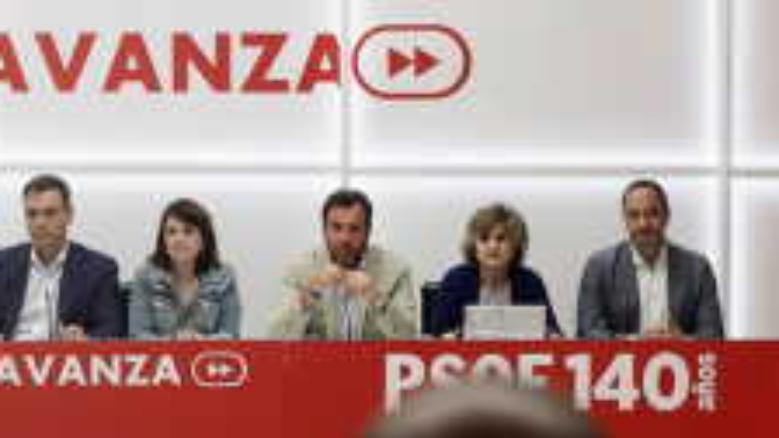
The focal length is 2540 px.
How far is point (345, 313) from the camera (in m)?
9.312
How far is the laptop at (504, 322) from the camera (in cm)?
901.6
